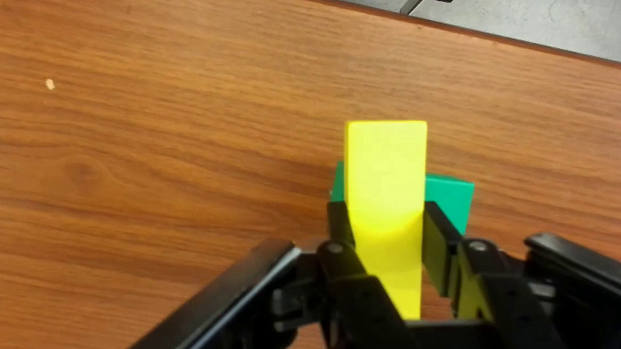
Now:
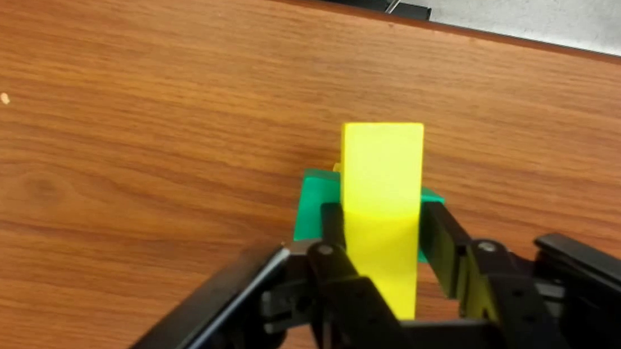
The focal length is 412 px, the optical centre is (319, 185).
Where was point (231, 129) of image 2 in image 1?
[265, 120]
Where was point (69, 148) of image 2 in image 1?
[109, 133]
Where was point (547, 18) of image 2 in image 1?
[545, 37]
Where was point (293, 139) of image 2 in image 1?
[324, 132]
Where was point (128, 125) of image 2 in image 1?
[167, 114]
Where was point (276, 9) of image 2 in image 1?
[313, 8]
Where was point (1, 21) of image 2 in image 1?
[51, 10]
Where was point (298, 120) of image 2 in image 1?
[330, 114]
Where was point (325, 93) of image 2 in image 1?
[355, 89]
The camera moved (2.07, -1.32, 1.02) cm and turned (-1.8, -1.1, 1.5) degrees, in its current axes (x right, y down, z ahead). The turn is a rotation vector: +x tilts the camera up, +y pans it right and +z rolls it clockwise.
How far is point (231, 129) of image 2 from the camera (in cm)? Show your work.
Match in image 1: (265, 120)
Lens distortion: small
With the camera's turn undone = (265, 120) rotated by (1.8, 1.1, -1.5) degrees = (271, 108)
Disparity in x = 271 − 231 = 40 px
Pixels from centre = 271 − 319 = -48 px
Depth = (focal length × move right − pixels from centre × move ahead) / disparity = (412 × 2.07 − (-48) × 1.02) / 40 = (852.84 − (-48.96)) / 40 = 901.8 / 40 = 22.5 cm
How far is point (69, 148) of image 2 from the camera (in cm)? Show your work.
Match in image 1: (109, 133)
Lens distortion: small
With the camera's turn undone = (109, 133) rotated by (1.8, 1.1, -1.5) degrees = (117, 126)
Disparity in x = 117 − 69 = 48 px
Pixels from centre = 117 − 319 = -202 px
Depth = (focal length × move right − pixels from centre × move ahead) / disparity = (412 × 2.07 − (-202) × 1.02) / 48 = (852.84 − (-206.04)) / 48 = 1058.88 / 48 = 22.1 cm
